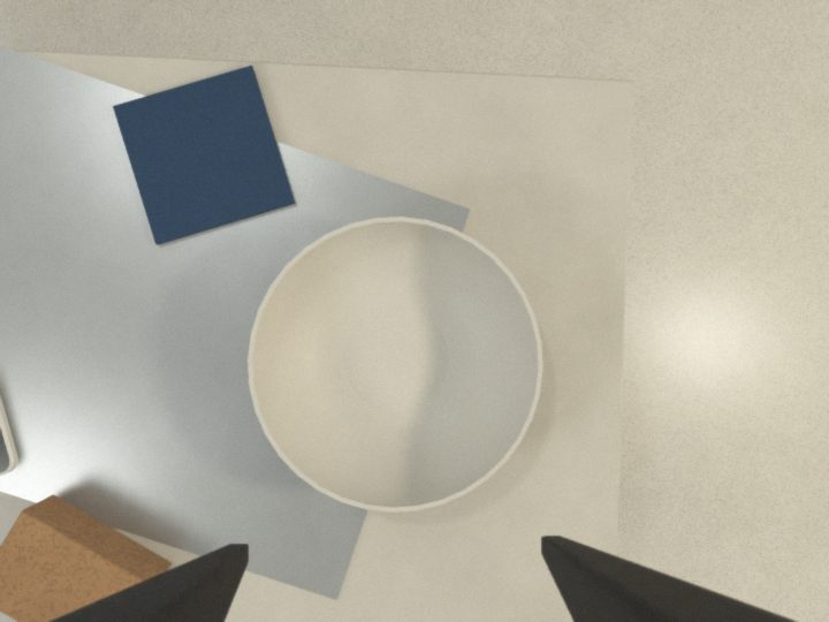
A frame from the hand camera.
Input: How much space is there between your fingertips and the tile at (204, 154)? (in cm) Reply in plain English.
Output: The straight-line distance between the gripper tips and the tile at (204, 154) is 38.7 cm.
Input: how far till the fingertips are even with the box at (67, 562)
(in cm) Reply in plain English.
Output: Only counting the approach direction, the box at (67, 562) is forward of the fingertip plane by 29.0 cm.
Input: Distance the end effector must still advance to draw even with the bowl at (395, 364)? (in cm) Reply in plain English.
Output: The gripper's remaining advance to be level with the bowl at (395, 364) is 32.4 cm.
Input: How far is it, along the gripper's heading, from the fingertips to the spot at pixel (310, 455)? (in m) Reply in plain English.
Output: The forward offset of the spot at pixel (310, 455) from the gripper's fingertips along the approach axis is 0.293 m.
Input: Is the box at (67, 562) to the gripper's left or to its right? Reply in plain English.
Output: Relative to the end effector, the box at (67, 562) falls on the left.
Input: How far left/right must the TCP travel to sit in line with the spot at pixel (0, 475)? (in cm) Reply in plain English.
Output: To be in line with the spot at pixel (0, 475), the fingertips should slide 27.0 cm to the left.
